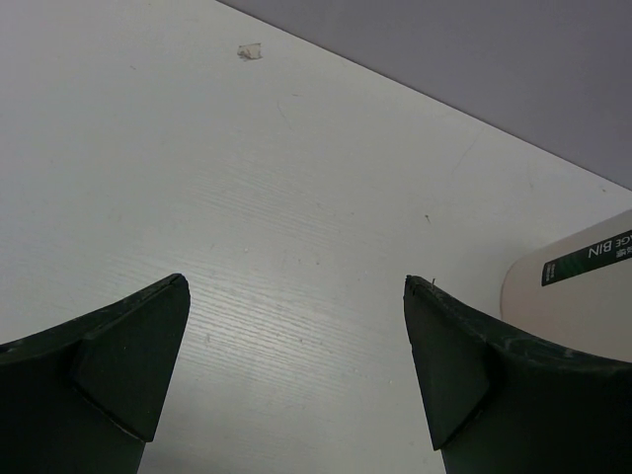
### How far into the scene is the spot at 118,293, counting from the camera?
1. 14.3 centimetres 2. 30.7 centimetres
2.

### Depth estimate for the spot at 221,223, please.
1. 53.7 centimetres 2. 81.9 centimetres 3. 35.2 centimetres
3.

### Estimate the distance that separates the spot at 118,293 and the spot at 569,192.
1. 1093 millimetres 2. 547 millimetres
2.

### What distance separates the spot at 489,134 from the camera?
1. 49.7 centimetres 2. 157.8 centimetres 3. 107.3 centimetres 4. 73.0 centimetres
1.

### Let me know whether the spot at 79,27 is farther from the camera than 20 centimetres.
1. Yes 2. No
1.

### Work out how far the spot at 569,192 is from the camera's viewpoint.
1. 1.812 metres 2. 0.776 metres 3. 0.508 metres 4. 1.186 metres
3.

